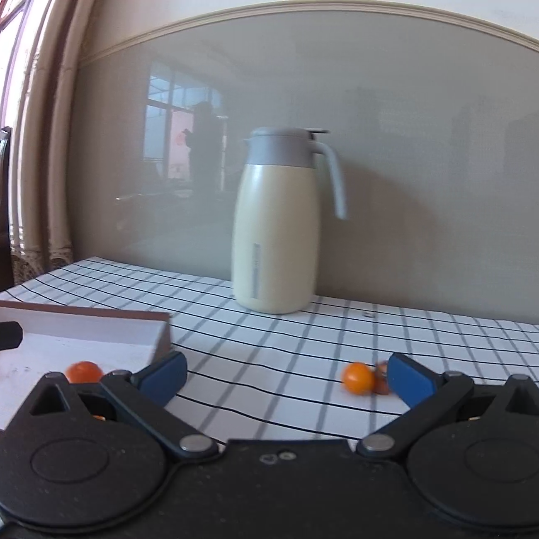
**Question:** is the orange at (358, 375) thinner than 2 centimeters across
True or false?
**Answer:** False

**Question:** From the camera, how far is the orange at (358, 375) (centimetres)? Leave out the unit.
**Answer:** 29.3

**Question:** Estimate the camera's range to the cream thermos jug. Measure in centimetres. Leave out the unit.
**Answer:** 42.2

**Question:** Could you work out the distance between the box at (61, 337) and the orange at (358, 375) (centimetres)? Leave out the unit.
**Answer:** 37.0

